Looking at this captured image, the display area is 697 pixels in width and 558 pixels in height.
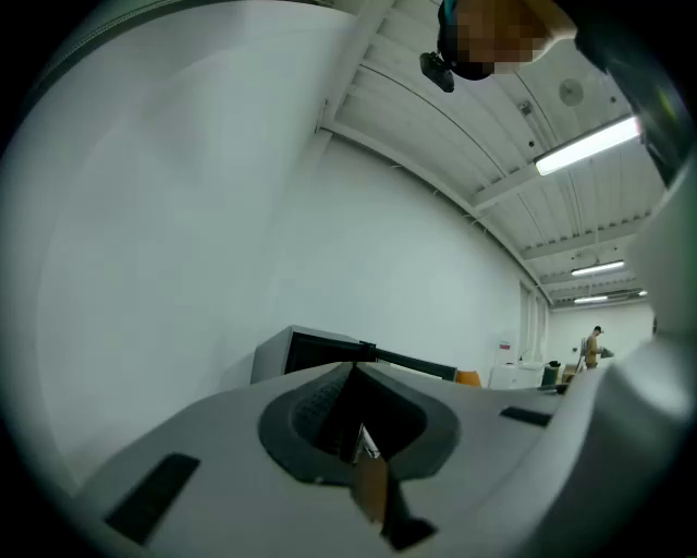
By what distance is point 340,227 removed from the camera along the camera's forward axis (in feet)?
3.90

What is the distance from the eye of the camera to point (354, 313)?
1129mm

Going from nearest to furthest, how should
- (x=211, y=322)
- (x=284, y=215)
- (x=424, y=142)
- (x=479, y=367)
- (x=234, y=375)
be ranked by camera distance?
(x=211, y=322) < (x=234, y=375) < (x=284, y=215) < (x=424, y=142) < (x=479, y=367)

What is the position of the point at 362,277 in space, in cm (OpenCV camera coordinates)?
(8.4, -1.5, 119.2)

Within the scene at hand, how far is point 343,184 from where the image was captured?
126.3cm

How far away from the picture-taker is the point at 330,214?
1.18 m

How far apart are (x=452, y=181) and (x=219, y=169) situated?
2.25m

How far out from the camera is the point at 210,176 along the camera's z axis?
34.0cm

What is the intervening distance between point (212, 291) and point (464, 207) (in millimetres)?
2541

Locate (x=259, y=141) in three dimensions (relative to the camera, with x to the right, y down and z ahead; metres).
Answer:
(-0.373, -0.569, 0.505)

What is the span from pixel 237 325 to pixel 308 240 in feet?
2.26

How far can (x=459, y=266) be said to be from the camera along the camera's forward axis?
1.66 metres

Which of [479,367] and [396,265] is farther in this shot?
[479,367]

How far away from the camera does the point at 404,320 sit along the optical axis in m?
1.27

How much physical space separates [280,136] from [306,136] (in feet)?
1.83

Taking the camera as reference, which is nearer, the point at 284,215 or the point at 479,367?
the point at 284,215

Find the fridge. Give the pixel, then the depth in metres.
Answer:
(317,352), 0.744 metres

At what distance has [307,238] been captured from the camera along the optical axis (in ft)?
3.56
